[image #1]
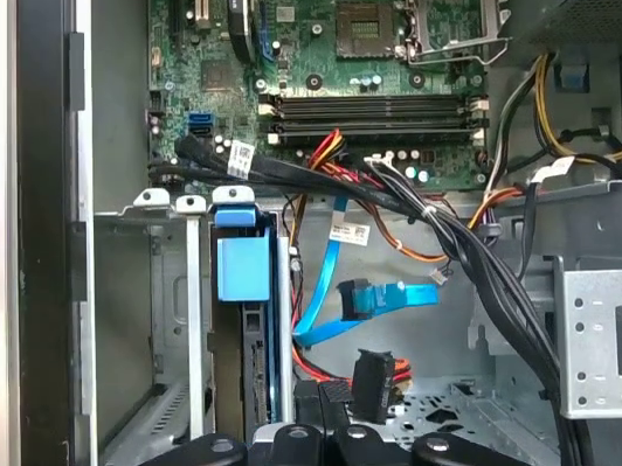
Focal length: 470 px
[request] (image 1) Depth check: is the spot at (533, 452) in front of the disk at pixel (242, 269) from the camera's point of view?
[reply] no
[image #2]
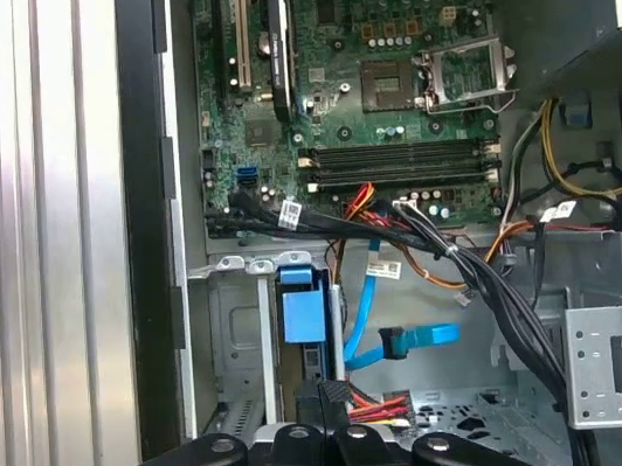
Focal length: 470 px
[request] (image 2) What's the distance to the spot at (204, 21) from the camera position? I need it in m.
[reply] 0.387 m
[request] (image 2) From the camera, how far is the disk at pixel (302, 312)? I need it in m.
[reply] 0.245 m
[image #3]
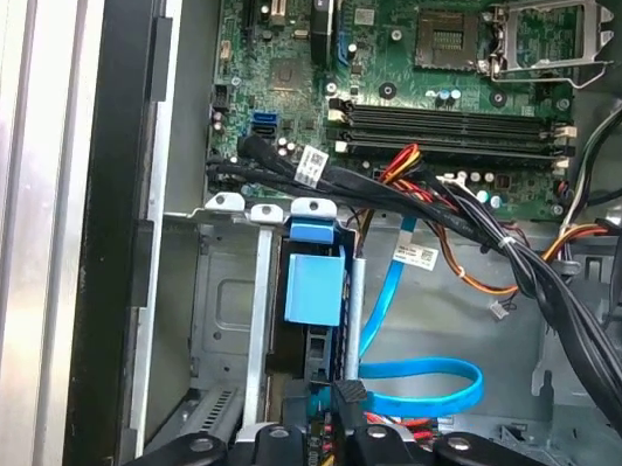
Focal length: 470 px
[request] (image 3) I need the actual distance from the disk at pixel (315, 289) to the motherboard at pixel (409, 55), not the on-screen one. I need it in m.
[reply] 0.213 m
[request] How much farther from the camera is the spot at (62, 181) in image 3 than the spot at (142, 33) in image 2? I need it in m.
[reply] 0.113 m
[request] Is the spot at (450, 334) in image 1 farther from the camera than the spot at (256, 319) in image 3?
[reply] yes
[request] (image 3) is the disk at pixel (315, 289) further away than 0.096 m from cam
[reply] yes
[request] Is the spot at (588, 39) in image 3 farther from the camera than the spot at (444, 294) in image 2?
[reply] no
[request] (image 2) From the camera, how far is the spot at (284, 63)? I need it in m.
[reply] 0.317 m
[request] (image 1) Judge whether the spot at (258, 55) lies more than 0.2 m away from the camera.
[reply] yes
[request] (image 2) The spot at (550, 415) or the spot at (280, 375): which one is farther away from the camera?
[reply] the spot at (550, 415)
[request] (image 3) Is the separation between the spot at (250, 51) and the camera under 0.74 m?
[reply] yes
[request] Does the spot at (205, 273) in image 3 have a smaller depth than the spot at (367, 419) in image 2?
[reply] no
